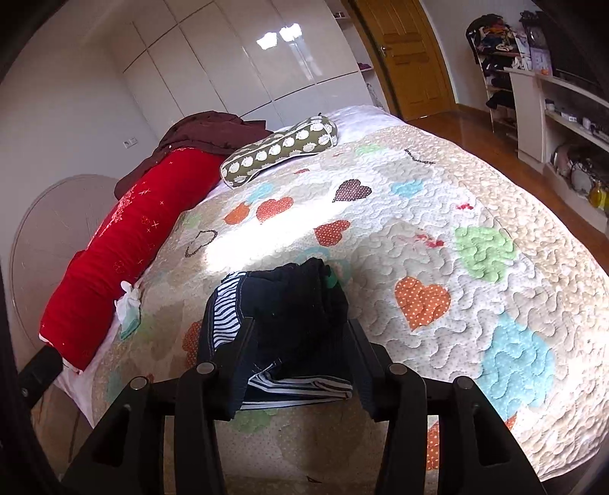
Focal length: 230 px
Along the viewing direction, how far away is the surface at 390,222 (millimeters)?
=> 303
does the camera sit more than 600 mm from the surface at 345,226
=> no
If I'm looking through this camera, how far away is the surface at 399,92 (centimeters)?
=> 196.6
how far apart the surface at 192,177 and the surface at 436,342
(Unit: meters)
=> 0.907
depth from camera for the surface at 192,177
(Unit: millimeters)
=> 790
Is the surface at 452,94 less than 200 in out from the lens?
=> yes
